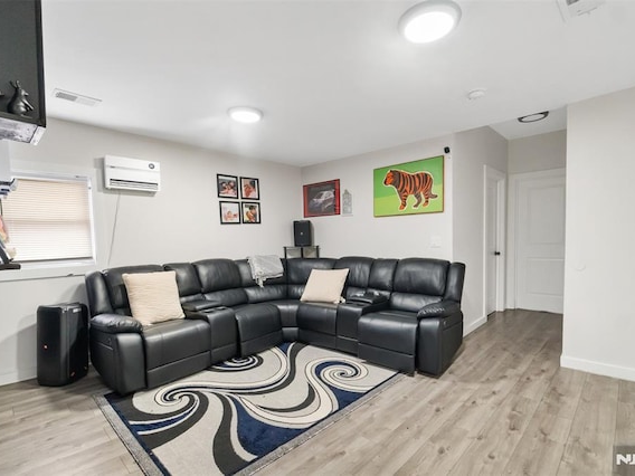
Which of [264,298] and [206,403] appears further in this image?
[264,298]

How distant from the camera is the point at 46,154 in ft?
9.68

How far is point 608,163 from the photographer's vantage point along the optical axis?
2.54 meters

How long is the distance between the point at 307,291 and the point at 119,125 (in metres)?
2.70

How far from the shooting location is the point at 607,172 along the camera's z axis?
255 cm

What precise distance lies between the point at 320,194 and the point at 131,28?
346 centimetres

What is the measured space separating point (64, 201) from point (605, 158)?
198 inches

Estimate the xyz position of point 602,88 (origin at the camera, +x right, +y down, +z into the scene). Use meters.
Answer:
(2.33, -1.22, 2.45)

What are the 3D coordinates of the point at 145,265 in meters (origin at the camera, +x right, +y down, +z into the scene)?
(-1.82, 0.29, 3.33)

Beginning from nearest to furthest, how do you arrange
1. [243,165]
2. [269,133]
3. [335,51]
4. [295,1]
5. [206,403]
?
[295,1] → [335,51] → [206,403] → [269,133] → [243,165]

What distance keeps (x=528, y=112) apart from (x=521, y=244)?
2.42 meters

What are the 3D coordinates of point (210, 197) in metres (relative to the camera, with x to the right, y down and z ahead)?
(-1.41, -0.54, 4.12)

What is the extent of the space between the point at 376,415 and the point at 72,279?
3091 millimetres

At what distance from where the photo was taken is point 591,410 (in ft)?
6.85

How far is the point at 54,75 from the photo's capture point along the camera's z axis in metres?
2.19

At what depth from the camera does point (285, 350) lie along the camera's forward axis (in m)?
3.41

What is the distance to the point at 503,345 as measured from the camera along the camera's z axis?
3314 mm

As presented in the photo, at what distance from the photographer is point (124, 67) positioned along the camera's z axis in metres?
2.11

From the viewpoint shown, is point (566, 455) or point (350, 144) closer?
point (566, 455)

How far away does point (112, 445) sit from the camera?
1921 mm

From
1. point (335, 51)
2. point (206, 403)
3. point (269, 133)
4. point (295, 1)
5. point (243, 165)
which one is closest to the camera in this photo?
point (295, 1)

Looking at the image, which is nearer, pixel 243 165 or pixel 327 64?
pixel 327 64

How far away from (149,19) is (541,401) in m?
3.53
